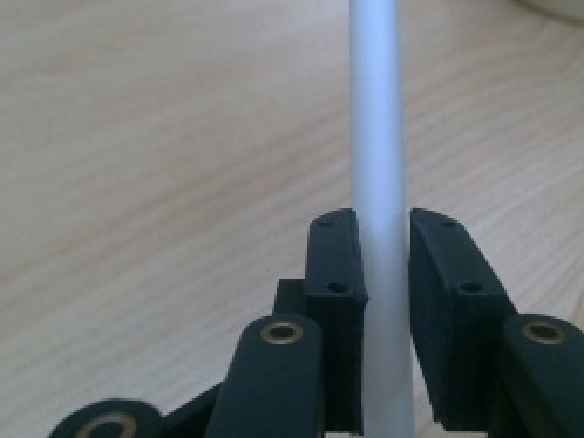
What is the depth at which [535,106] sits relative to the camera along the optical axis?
234mm

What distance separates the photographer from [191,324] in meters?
0.188

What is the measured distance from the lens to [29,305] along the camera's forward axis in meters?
0.195

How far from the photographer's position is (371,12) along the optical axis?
4.56 inches

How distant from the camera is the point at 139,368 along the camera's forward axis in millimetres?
181

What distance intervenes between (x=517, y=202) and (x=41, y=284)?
0.630ft

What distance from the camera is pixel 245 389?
61 millimetres

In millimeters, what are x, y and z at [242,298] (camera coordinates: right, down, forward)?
(-18, 30, 192)

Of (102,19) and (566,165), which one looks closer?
(566,165)

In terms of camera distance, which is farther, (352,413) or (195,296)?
(195,296)

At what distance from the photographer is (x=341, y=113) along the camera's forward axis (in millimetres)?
236

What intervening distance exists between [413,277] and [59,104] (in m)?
0.210

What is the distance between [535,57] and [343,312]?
23.1cm

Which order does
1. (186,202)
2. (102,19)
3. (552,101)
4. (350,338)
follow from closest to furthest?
(350,338)
(186,202)
(552,101)
(102,19)

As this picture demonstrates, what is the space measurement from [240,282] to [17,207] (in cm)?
10.0

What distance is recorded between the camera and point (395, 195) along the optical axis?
0.331 ft

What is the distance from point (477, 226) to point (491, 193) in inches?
0.72

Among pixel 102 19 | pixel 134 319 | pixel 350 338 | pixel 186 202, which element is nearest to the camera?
pixel 350 338

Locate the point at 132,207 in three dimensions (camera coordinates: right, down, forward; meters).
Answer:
(-0.065, -0.005, 0.215)

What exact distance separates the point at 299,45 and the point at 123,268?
140 mm

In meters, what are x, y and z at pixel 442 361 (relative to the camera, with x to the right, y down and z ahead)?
(0.024, 0.022, 0.078)

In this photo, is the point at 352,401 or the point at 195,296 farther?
the point at 195,296

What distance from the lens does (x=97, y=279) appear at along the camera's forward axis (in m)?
0.199
